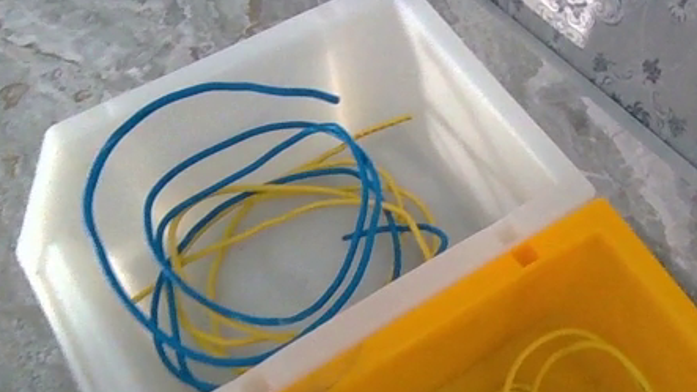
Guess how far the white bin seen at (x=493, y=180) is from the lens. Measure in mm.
I'd say 240 millimeters.

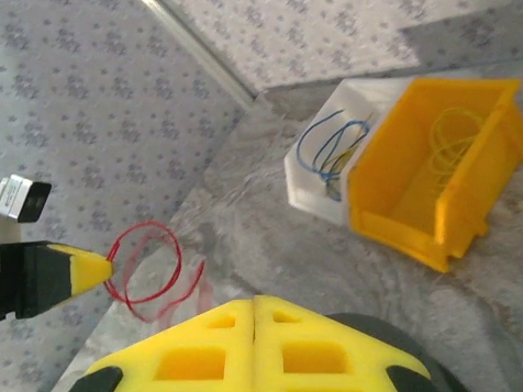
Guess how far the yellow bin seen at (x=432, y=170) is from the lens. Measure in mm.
I'd say 482 millimeters.

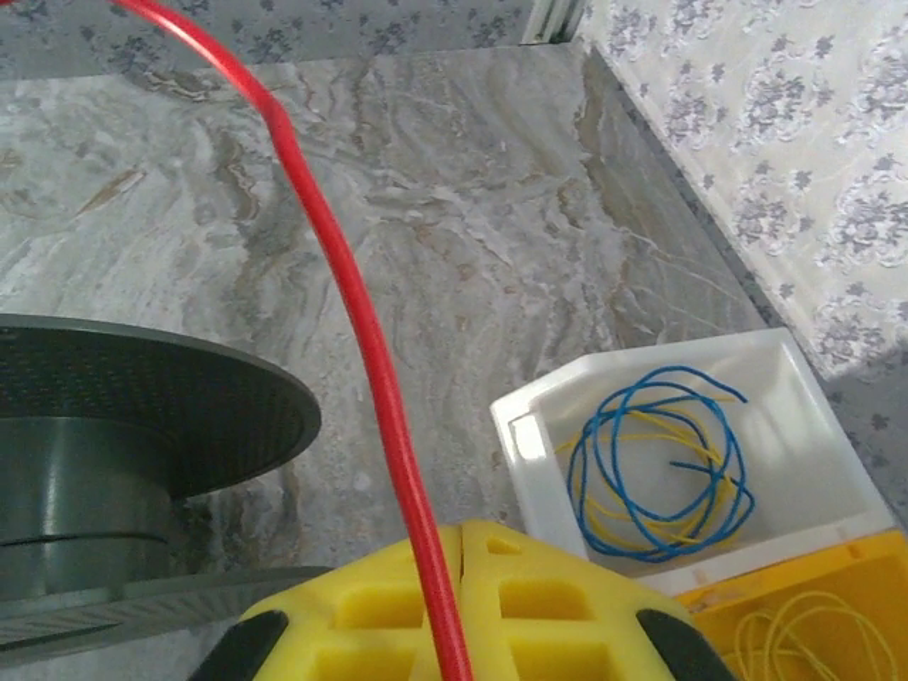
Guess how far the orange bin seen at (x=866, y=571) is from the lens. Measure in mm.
I'd say 289 millimeters.

